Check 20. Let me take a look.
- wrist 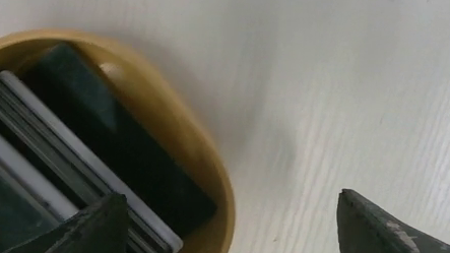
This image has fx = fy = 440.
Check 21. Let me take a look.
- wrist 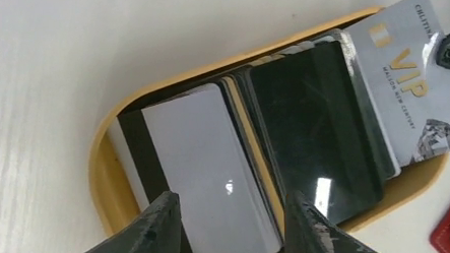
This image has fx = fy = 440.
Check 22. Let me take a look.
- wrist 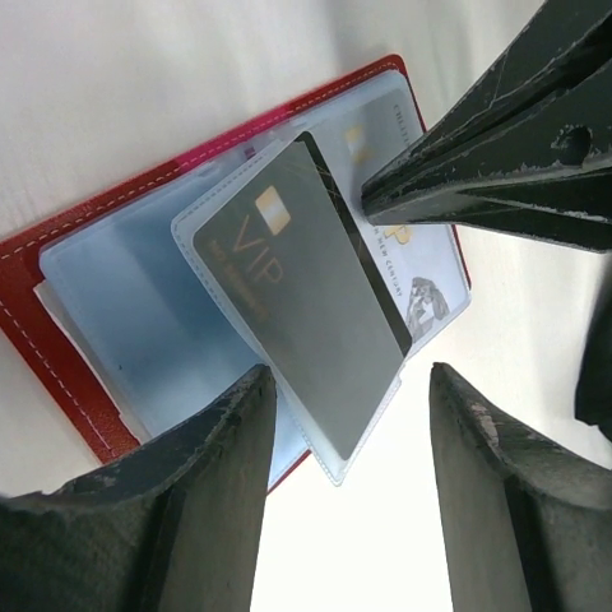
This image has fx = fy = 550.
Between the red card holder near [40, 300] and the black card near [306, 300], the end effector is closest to the black card.
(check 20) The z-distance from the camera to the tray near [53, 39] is 151 millimetres.
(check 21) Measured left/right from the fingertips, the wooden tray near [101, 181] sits 54 millimetres left.
